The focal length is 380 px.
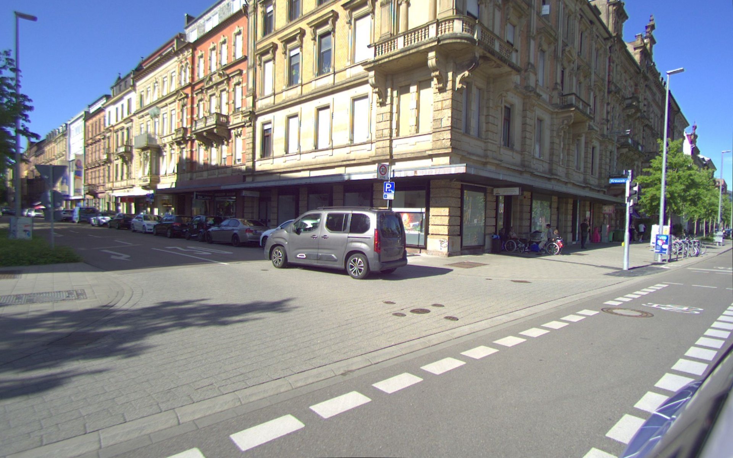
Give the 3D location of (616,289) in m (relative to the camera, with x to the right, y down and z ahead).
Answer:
(6.27, 1.52, 9.31)

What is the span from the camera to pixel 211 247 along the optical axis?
17810 millimetres

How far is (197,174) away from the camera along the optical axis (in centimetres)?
3203

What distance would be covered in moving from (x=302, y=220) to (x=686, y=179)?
28822mm

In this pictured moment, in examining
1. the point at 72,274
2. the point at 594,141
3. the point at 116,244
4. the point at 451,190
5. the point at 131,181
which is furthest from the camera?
the point at 131,181

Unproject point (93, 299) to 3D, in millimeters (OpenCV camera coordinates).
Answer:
(-4668, 1246, 6608)

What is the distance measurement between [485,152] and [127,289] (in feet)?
50.3

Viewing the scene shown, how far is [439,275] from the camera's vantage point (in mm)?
10713

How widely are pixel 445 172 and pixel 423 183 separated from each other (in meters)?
2.72

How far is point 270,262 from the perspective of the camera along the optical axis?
12.2m

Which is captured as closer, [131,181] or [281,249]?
[281,249]

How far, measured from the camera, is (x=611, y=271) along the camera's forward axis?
12665 millimetres

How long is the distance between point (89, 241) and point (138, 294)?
54.8ft

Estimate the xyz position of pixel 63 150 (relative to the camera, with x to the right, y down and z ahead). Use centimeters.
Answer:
(-5466, -1319, 6960)

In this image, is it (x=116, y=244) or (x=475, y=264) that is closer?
(x=475, y=264)

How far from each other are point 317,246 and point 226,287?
9.83ft

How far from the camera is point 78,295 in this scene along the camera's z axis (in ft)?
22.5

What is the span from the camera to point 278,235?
442 inches

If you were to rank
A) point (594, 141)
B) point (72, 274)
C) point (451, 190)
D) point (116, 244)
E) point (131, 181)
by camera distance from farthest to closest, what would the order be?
point (131, 181) → point (594, 141) → point (116, 244) → point (451, 190) → point (72, 274)

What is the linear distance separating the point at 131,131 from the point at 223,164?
2223cm

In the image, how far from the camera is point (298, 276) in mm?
9717

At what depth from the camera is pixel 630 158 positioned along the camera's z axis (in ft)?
121

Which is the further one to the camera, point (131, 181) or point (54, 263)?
point (131, 181)
